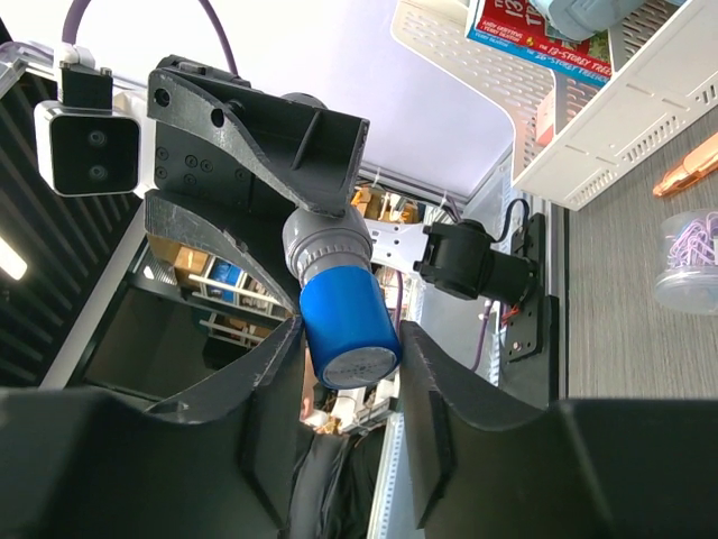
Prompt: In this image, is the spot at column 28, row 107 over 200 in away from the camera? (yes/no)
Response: No.

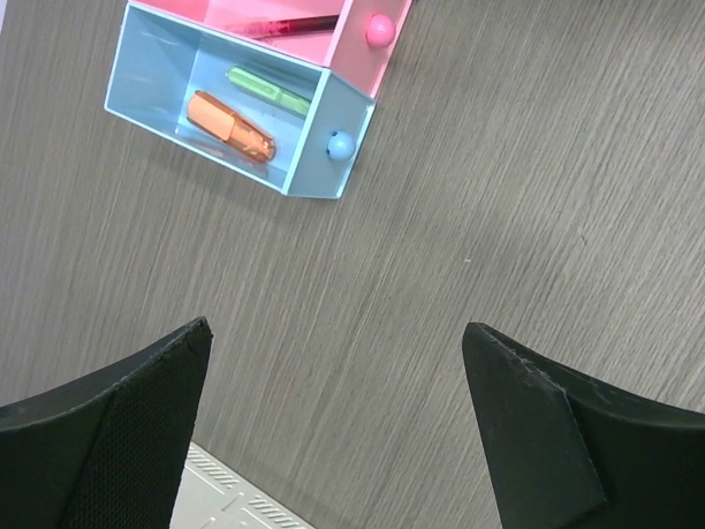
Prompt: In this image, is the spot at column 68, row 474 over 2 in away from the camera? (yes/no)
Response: Yes.

